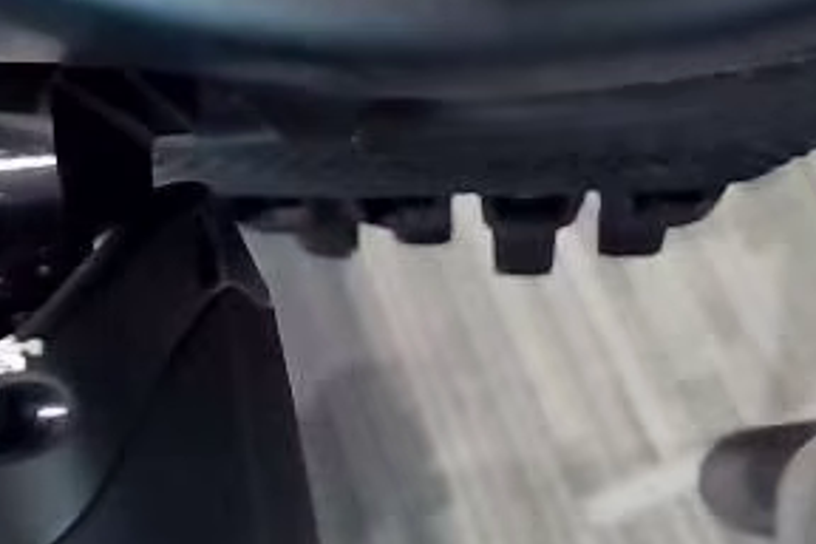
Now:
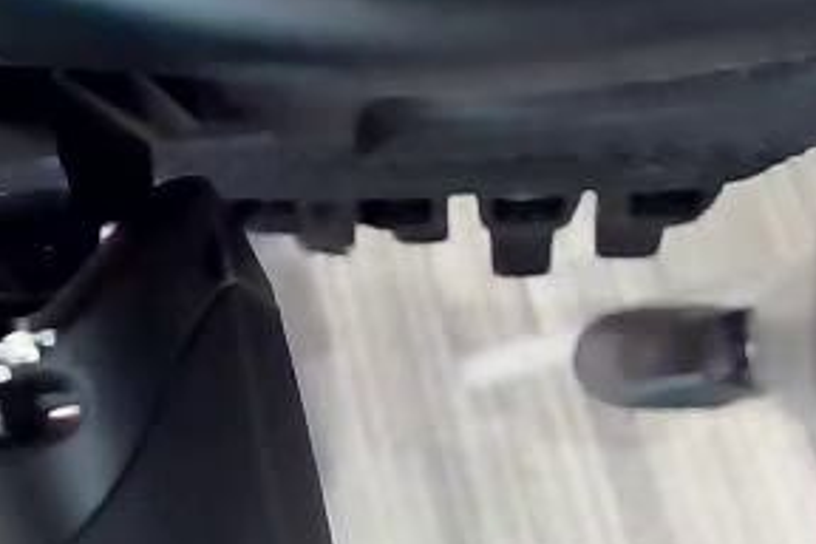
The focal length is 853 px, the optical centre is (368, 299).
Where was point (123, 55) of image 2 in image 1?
on the gripper
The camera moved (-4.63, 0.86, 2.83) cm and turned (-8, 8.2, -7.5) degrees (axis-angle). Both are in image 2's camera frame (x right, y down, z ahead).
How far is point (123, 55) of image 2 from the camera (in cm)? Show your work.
In image 1: it moves with the camera, so can't triangulate
Depth by eye ≈ 5.8 cm
